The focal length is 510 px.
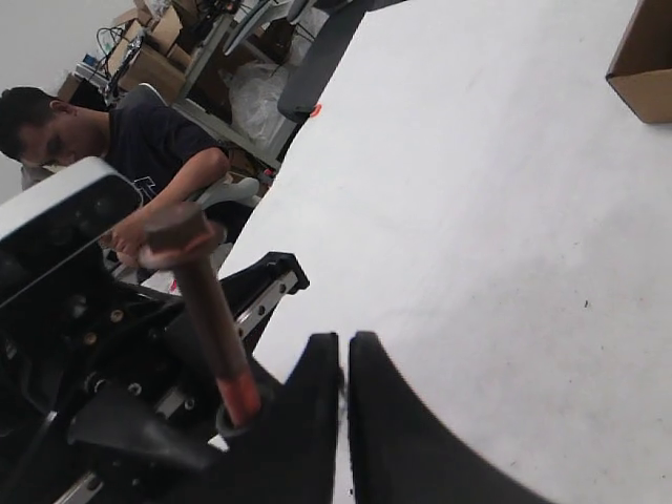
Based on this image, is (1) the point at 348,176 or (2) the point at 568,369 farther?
(1) the point at 348,176

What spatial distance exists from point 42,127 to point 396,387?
5.079 feet

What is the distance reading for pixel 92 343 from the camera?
187 mm

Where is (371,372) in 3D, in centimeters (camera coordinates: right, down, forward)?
(0.6, 2.7, 9.7)

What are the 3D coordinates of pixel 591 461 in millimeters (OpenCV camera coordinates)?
(125, 115, 259)

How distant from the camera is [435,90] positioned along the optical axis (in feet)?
1.741

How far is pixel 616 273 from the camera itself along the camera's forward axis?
294 millimetres

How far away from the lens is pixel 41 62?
3.331m

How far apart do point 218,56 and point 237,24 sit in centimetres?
67.7

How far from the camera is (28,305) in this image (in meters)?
0.182

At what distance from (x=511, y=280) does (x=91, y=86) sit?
3465mm

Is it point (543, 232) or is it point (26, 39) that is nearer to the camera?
point (543, 232)

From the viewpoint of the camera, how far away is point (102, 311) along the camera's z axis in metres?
0.198

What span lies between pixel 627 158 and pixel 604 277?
3.18 inches

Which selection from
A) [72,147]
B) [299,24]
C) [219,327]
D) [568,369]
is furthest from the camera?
[299,24]

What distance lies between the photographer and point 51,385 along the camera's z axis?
0.621ft

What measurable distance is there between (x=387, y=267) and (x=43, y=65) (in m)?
3.644

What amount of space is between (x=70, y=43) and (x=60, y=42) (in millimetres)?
60

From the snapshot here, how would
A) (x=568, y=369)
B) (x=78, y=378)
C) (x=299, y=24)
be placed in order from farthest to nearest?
1. (x=299, y=24)
2. (x=568, y=369)
3. (x=78, y=378)

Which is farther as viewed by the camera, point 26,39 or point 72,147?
point 26,39

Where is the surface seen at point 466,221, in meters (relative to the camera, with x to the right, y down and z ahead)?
(0.099, -0.008, 0.406)

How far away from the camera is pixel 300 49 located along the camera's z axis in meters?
2.546

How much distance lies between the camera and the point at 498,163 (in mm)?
409
